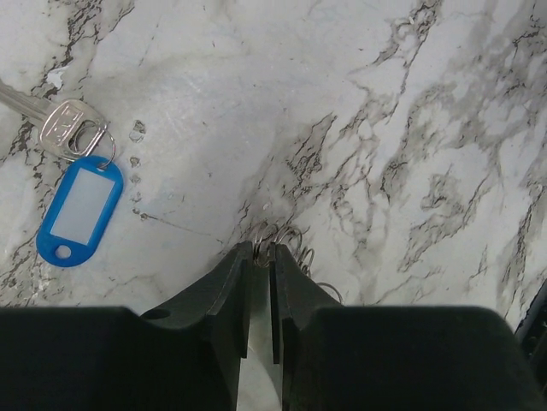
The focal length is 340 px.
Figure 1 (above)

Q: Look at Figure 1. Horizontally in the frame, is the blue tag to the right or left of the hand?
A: Left.
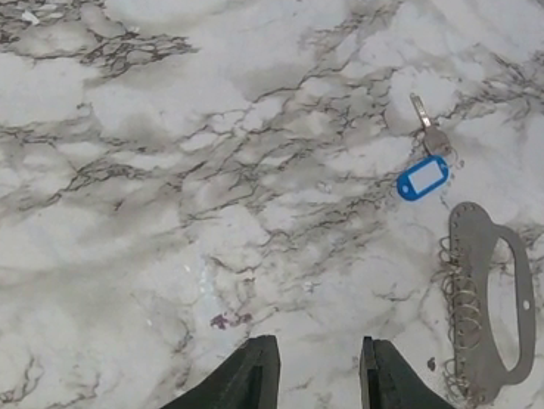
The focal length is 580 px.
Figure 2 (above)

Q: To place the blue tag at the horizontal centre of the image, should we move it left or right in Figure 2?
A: Left.
